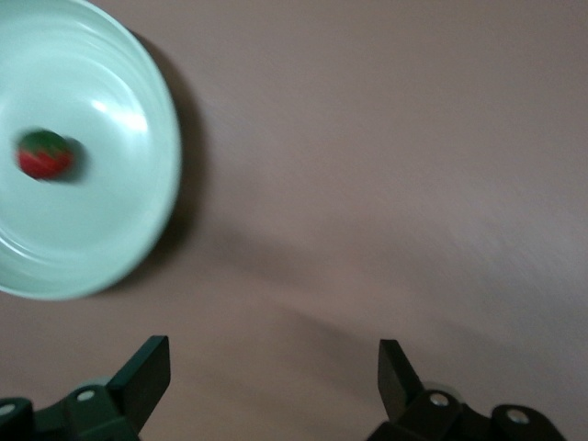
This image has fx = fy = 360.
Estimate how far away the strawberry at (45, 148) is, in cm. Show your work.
Actual size ≈ 3.1 cm
Edge pixels: (45, 130), (45, 178)
Size in the image = 178 − 130 = 48 px
Depth = focal length × actual size ÷ size in the image = 360 × 3.1 ÷ 48 = 23.2 cm
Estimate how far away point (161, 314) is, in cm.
25.9
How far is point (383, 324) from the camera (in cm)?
24.3
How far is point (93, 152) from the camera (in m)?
0.25
